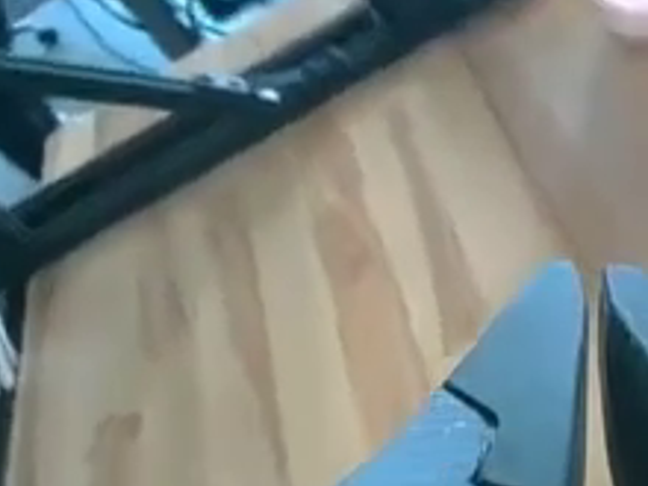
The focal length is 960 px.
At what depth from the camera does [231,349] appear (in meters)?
0.617

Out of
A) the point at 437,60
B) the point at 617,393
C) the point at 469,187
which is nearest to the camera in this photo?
the point at 617,393

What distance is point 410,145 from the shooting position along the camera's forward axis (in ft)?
2.137

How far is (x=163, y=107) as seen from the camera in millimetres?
716

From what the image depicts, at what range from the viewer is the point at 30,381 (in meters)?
0.705

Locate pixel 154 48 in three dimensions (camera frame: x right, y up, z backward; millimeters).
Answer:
(-297, 356, -1799)

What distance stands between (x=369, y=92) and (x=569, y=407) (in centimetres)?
65.8

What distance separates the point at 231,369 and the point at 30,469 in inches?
5.57

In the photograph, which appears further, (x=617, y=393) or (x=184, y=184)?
(x=184, y=184)

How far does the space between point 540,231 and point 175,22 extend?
54.24 inches

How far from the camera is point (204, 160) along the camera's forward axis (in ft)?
2.501

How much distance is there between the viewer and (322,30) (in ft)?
2.540

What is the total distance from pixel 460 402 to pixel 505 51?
2.024ft

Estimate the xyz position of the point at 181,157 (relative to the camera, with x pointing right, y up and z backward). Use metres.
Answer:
(-0.104, 0.067, -0.761)

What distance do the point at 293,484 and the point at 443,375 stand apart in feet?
0.311

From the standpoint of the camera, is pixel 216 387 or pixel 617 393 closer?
pixel 617 393

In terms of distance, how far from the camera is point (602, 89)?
583 millimetres

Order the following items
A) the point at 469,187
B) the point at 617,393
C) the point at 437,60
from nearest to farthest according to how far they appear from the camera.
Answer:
1. the point at 617,393
2. the point at 469,187
3. the point at 437,60

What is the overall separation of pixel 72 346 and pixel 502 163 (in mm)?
323

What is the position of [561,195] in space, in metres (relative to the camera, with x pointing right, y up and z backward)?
(0.138, 0.027, -0.546)

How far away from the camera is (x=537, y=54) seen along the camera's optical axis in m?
0.640

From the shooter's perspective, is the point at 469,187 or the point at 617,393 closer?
the point at 617,393

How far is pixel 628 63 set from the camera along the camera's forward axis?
0.585 metres
